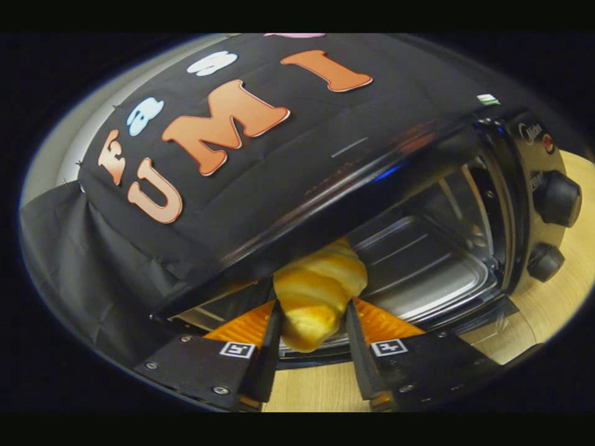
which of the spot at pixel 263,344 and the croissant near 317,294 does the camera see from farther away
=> The croissant near 317,294
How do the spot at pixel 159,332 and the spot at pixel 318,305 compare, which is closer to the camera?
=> The spot at pixel 318,305
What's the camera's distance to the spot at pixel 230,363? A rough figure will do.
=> Around 2 inches
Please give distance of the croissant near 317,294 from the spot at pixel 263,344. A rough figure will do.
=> Around 2 inches
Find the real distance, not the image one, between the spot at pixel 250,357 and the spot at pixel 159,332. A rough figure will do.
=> Around 7 inches
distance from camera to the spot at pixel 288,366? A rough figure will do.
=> Around 7 inches
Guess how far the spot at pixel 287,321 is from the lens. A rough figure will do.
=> Around 5 inches
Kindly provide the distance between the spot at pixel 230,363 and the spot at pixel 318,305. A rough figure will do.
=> Around 3 inches
